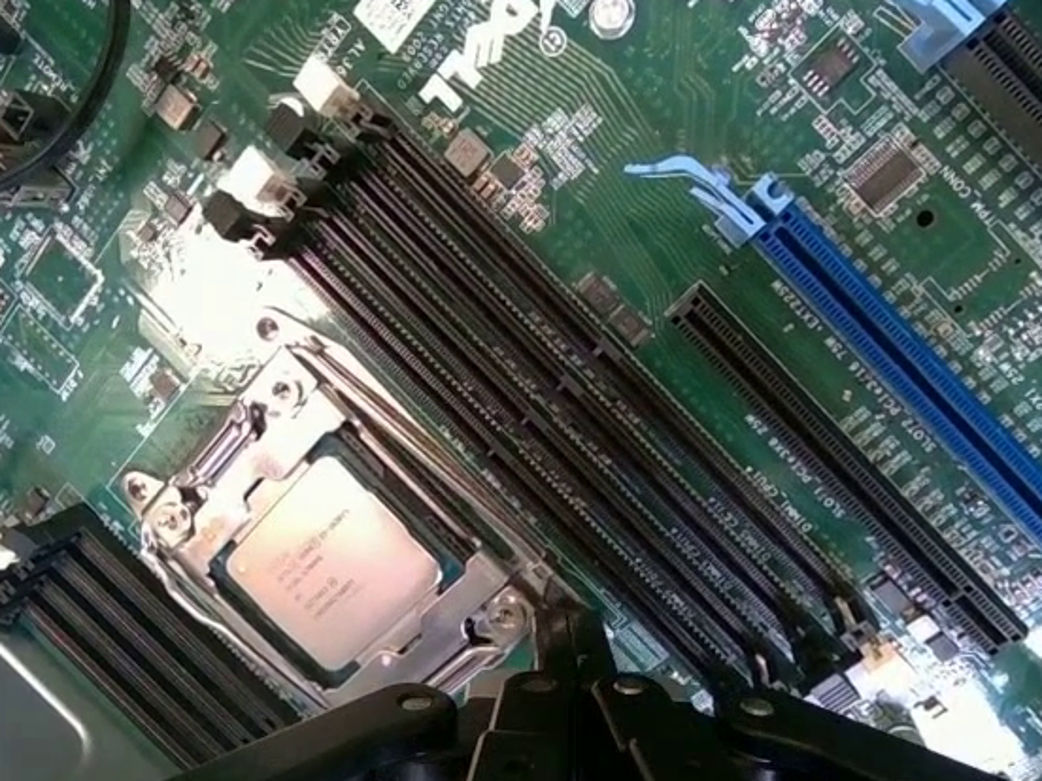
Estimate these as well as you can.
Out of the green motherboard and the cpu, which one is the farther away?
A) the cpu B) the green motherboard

A

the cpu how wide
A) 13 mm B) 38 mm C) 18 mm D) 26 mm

B

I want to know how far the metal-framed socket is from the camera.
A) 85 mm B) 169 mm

B

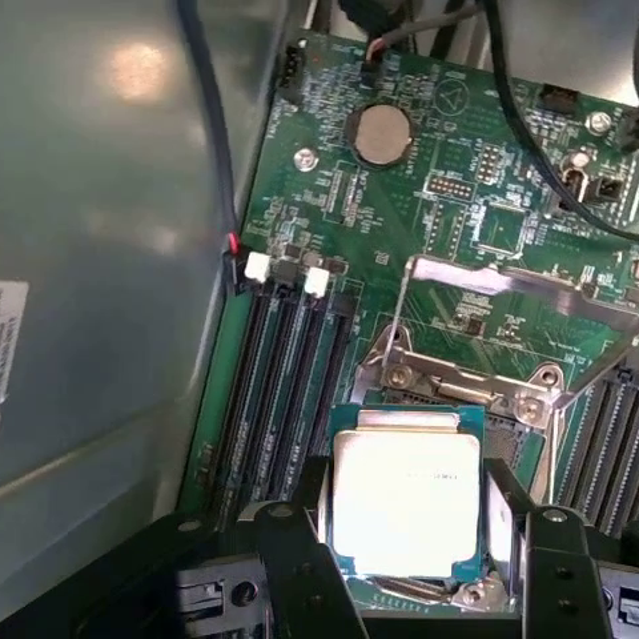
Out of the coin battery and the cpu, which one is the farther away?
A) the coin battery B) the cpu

A

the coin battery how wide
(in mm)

23 mm

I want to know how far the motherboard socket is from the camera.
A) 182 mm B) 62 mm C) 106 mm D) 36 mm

A

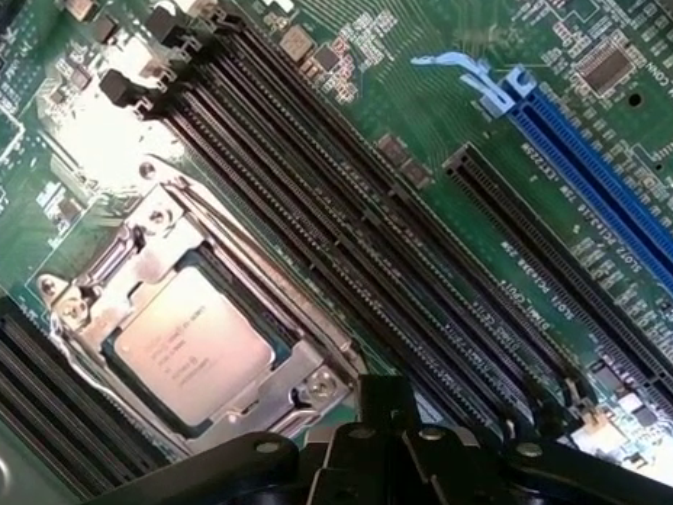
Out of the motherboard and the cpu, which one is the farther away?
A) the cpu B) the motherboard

A

